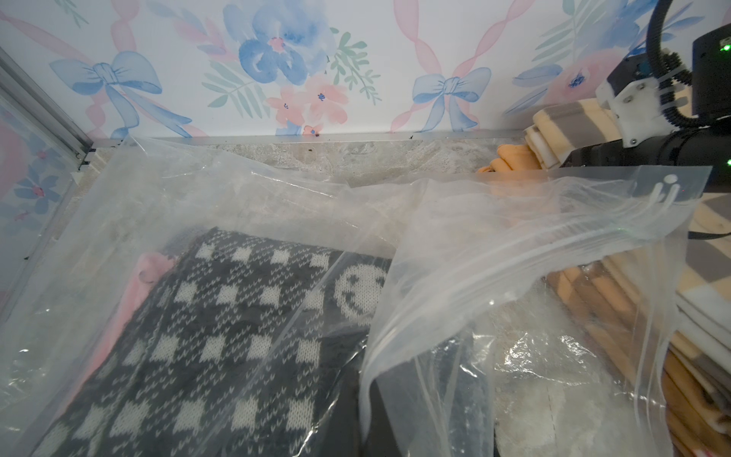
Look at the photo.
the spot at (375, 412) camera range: 3 inches
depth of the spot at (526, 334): 13 inches
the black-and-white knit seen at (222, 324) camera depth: 9 inches
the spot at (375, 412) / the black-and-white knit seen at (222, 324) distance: 8 inches
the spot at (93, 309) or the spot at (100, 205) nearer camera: the spot at (93, 309)
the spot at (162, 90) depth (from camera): 17 inches
